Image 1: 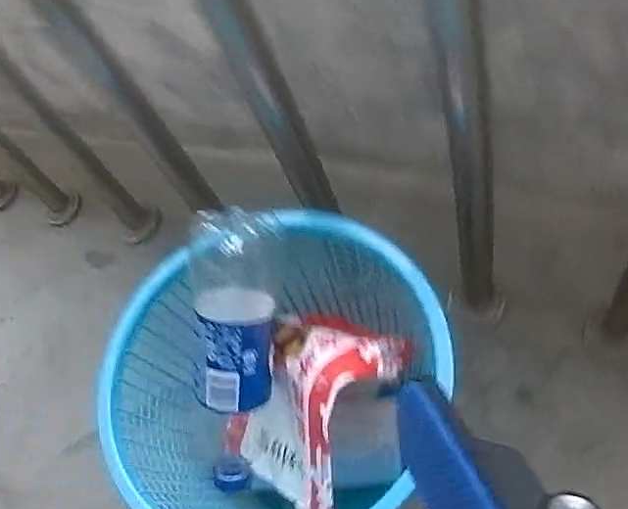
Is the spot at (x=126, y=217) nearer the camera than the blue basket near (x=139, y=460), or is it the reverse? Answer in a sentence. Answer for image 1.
Depth-wise, of the spot at (x=126, y=217) and the blue basket near (x=139, y=460), the nearer is the blue basket near (x=139, y=460).

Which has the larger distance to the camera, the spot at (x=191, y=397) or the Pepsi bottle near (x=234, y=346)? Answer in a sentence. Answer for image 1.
Between the spot at (x=191, y=397) and the Pepsi bottle near (x=234, y=346), the one lying at greater depth is the spot at (x=191, y=397).

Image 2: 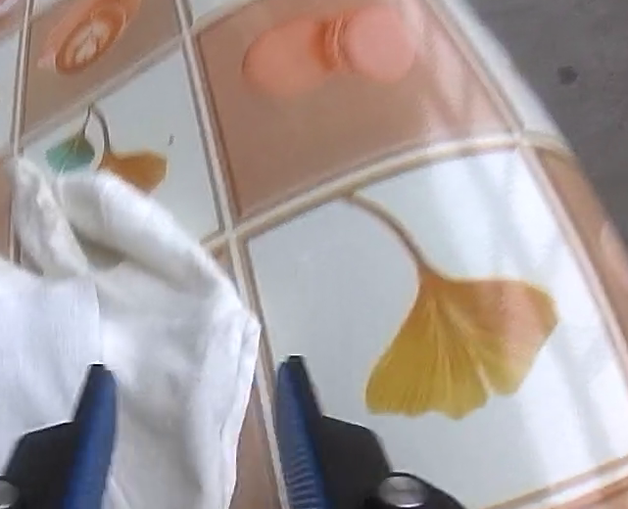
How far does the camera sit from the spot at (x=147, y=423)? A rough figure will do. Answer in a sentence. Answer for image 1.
The picture puts the spot at (x=147, y=423) at a depth of 43 cm.

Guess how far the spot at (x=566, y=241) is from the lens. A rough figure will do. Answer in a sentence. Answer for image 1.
The camera is separated from the spot at (x=566, y=241) by 60 cm.

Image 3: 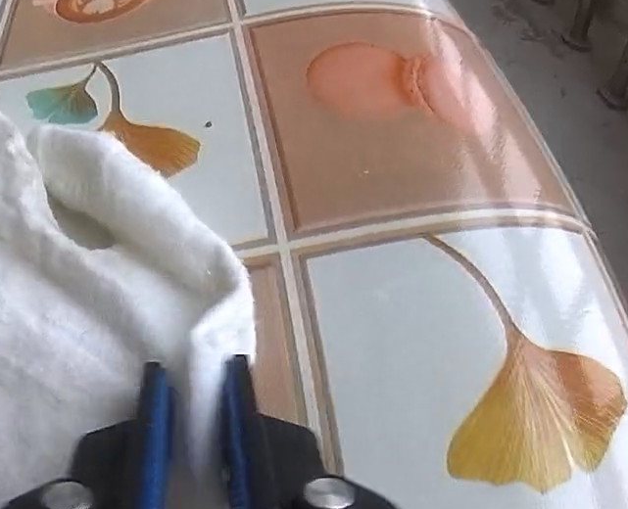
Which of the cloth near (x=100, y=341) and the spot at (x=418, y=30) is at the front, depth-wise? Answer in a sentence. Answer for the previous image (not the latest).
Between the cloth near (x=100, y=341) and the spot at (x=418, y=30), the one more in the foreground is the cloth near (x=100, y=341).

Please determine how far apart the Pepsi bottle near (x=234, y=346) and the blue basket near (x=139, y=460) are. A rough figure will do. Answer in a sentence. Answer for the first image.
Taking depth into account, the Pepsi bottle near (x=234, y=346) and the blue basket near (x=139, y=460) are 11 cm apart.

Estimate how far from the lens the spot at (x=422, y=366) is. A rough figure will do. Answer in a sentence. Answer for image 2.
The spot at (x=422, y=366) is at a depth of 15 cm.

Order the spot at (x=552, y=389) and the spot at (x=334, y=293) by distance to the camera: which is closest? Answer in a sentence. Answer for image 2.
Out of the spot at (x=552, y=389) and the spot at (x=334, y=293), closest to the camera is the spot at (x=552, y=389).

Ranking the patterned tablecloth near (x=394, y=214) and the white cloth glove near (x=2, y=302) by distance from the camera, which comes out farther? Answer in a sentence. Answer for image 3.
Of the patterned tablecloth near (x=394, y=214) and the white cloth glove near (x=2, y=302), the more distant from the viewpoint is the patterned tablecloth.

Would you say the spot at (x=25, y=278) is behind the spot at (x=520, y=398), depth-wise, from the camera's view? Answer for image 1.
Yes

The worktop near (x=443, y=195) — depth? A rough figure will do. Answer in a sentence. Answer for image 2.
The picture puts the worktop near (x=443, y=195) at a depth of 17 cm.

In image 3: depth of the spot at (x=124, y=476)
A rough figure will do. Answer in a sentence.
The picture puts the spot at (x=124, y=476) at a depth of 8 cm.

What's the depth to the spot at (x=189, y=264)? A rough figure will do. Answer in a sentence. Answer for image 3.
The spot at (x=189, y=264) sits 14 cm from the camera.

